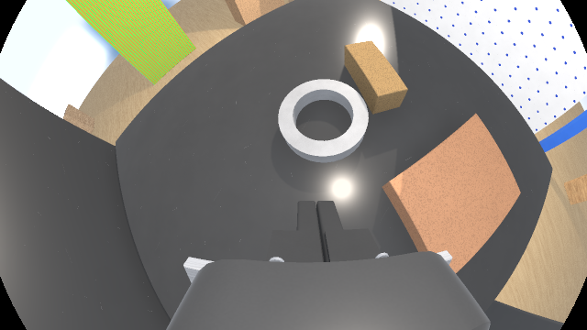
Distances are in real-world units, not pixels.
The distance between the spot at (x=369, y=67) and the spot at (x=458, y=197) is 0.195 meters.
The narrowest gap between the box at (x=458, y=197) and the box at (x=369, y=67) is 0.077 meters.
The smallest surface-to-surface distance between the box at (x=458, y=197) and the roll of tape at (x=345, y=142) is 0.056 meters.
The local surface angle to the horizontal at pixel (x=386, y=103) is 90 degrees.
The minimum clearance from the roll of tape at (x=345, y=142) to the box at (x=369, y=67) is 0.012 meters.
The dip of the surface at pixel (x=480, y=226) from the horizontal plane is 0 degrees.
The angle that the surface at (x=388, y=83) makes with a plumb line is 90 degrees.
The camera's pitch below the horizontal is 70 degrees.
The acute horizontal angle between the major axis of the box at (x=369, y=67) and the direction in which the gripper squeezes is 74 degrees.
